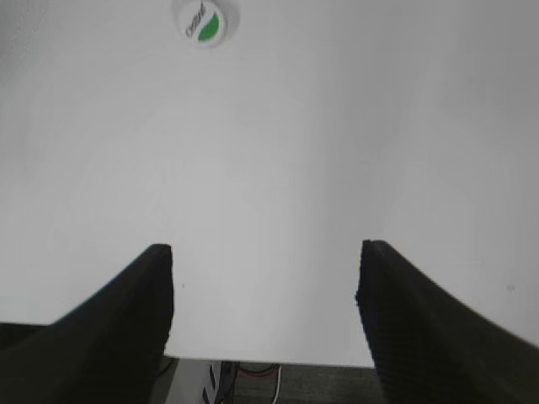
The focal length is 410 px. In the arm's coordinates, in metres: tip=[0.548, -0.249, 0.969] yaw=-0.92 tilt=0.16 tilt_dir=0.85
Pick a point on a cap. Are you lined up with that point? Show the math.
Cap: pixel (205, 20)
Spot straight below the gripper: (270, 148)
Error right in the image ≈ -0.047 m
Error up in the image ≈ 0.091 m
Image right, in the arm's axes = (cos(yaw), sin(yaw)) = (cos(-0.92), sin(-0.92)) = (0.606, -0.796)
Image up, in the arm's axes = (-sin(yaw), cos(yaw)) = (0.796, 0.606)
Move = error right × image right + error up × image up = -0.047 × (0.606, -0.796) + 0.091 × (0.796, 0.606) = (0.044, 0.093) m
New position = tip + move = (0.548, -0.249) + (0.044, 0.093) = (0.592, -0.156) m
Distance to move = √(0.044² + 0.093²) = 0.103 m
Lined up (within 0.02 m)? 0.103 ≥ 0.02, so no
